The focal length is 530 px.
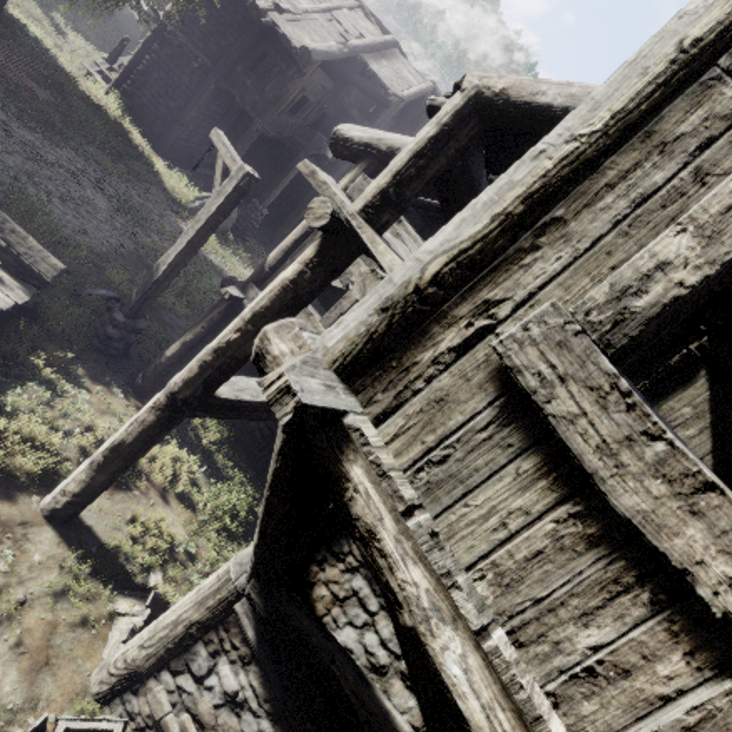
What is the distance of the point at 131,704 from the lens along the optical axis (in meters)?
5.74

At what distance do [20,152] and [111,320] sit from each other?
654 cm

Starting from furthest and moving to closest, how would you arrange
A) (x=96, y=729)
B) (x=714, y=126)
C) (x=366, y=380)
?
(x=96, y=729)
(x=366, y=380)
(x=714, y=126)

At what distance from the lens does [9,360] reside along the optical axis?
8.63m

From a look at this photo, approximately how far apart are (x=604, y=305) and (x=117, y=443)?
6126mm

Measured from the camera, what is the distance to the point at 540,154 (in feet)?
7.00

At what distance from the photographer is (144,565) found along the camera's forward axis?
751cm

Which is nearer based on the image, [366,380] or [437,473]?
[437,473]

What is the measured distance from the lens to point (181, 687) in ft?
17.9

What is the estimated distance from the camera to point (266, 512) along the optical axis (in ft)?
12.3

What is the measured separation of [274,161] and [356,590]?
80.4 ft

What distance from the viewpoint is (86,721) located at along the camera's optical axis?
17.3 feet

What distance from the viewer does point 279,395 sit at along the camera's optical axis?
84.6 inches

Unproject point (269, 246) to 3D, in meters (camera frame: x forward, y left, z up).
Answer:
(24.32, 4.10, 5.28)

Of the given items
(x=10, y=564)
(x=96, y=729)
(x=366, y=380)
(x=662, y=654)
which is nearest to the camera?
(x=662, y=654)

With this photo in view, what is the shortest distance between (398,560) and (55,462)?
727 centimetres

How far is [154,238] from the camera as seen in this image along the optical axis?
16.0 metres

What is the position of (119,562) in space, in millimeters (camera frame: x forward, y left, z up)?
(7447, 3224, -2615)

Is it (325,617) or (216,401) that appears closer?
(325,617)

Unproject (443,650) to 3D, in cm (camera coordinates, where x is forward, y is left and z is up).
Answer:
(197, -30, -107)

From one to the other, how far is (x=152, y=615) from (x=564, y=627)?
20.7ft

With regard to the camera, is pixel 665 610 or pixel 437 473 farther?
pixel 437 473

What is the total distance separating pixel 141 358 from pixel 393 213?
774cm
